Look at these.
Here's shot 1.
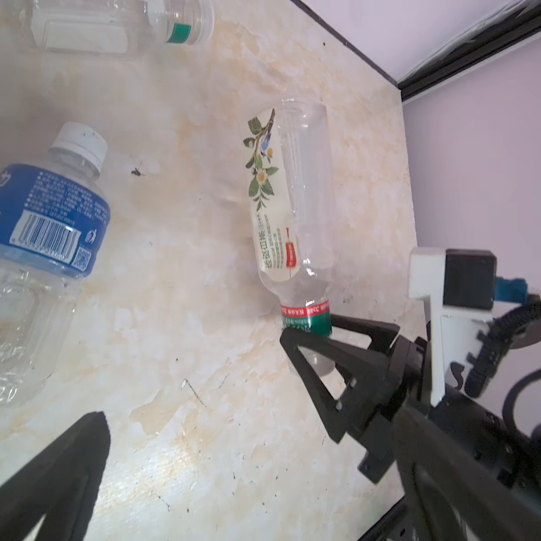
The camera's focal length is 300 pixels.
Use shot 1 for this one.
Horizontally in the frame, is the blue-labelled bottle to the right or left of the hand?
left

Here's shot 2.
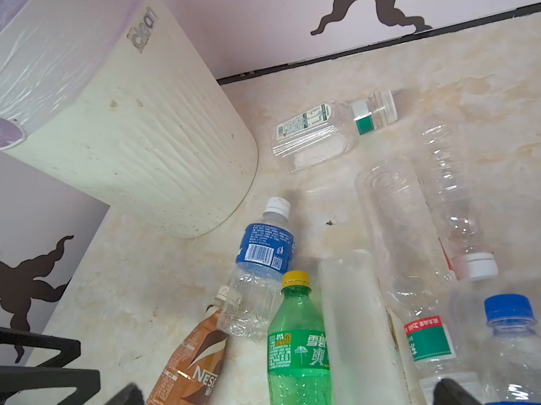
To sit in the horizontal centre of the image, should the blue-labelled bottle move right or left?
left

